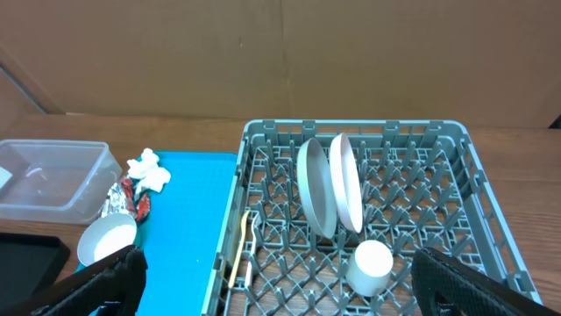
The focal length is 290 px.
Q: Which way is the white plate at (339, 163) from the fingertips, left or right, and how far (cm)?
A: Right: 9.7 centimetres
Q: What is the projected distance from the fingertips to the white plate at (339, 163) along the approach direction (cm)?
A: 34.3 centimetres
